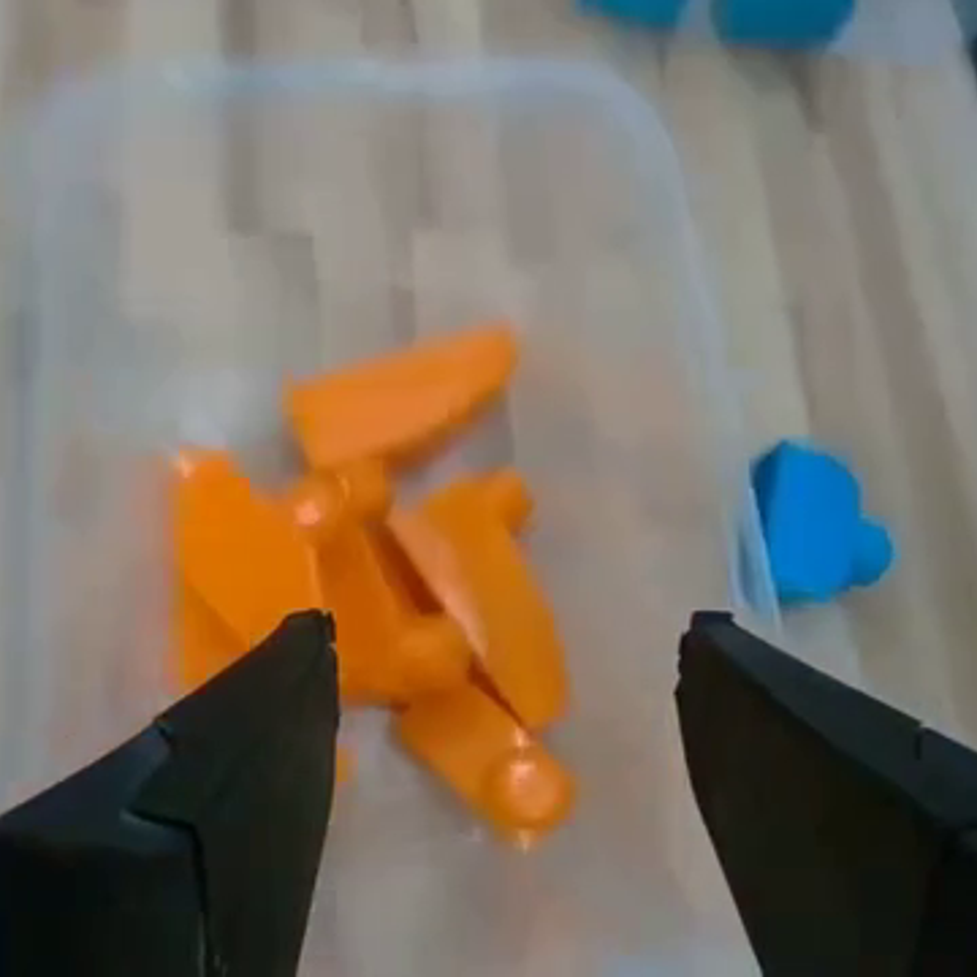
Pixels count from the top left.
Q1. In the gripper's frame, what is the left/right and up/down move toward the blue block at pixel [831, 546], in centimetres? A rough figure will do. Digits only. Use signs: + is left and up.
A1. [-15, -8]

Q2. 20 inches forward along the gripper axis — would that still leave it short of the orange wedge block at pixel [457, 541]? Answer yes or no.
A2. no

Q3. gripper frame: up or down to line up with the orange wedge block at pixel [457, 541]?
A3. down

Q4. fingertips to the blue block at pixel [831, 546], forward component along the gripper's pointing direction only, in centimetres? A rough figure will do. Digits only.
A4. 23

